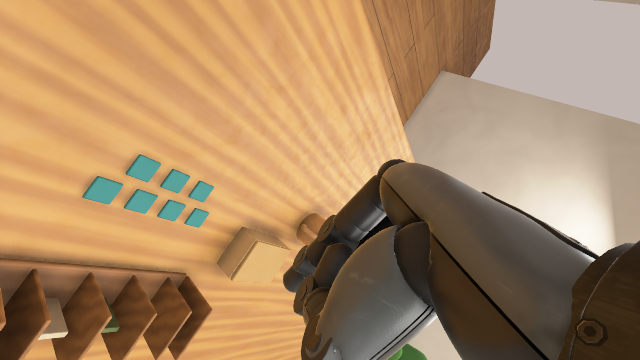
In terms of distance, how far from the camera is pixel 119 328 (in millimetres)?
403

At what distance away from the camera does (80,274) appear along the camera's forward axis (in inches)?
14.70

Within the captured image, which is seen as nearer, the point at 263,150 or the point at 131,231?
the point at 131,231

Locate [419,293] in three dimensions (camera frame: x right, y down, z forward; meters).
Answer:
(0.028, 0.032, 0.080)

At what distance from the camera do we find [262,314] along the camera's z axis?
2.693 ft

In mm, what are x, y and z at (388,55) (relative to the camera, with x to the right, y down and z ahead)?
(482, -876, 1998)

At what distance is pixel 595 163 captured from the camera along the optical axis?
201.2 cm

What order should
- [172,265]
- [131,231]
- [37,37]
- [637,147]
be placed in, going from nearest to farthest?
[37,37] < [131,231] < [172,265] < [637,147]

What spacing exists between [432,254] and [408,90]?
2623 millimetres

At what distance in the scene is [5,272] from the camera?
31.2cm

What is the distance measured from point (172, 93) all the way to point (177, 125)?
1.72 inches

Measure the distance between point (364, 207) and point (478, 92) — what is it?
2893mm

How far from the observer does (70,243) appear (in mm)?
358

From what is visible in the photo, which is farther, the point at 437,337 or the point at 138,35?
the point at 437,337

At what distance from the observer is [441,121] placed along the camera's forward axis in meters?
2.60

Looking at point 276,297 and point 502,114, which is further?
point 502,114

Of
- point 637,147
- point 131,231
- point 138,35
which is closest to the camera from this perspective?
point 138,35

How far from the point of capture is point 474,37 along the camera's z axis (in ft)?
9.77

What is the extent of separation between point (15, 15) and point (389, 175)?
0.34 m

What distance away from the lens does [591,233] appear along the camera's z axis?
1892 millimetres

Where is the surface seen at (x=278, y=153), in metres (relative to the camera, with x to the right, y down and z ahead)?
(-0.081, -0.052, 0.555)

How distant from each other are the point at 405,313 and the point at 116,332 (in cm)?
48.4

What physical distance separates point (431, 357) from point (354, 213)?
7.831 feet
